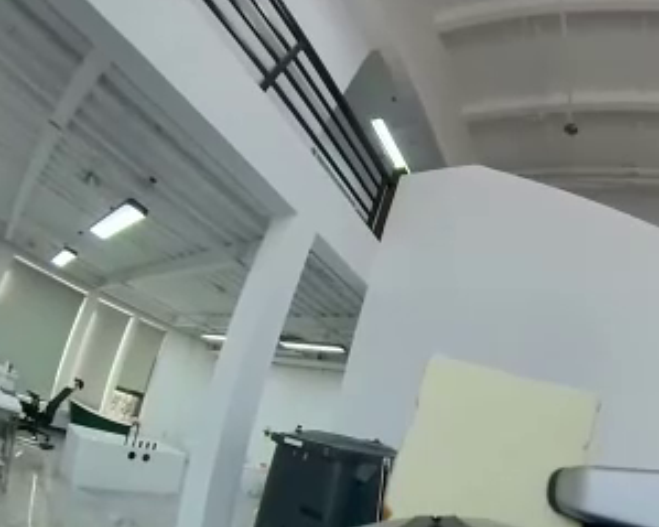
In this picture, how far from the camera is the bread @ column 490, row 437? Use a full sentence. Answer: From where the picture was taken, the bread @ column 490, row 437 is about 14.5 centimeters away.
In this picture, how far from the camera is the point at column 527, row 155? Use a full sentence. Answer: From where the picture was taken, the point at column 527, row 155 is about 534.6 centimeters away.
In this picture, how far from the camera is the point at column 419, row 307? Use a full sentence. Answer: From where the picture was taken, the point at column 419, row 307 is about 251.1 centimeters away.
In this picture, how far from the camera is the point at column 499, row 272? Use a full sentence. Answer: From where the picture was taken, the point at column 499, row 272 is about 233.3 centimeters away.
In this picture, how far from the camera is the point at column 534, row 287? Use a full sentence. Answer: From where the picture was taken, the point at column 534, row 287 is about 211.8 centimeters away.
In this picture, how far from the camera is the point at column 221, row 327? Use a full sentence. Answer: From where the picture was taken, the point at column 221, row 327 is about 602.6 centimeters away.
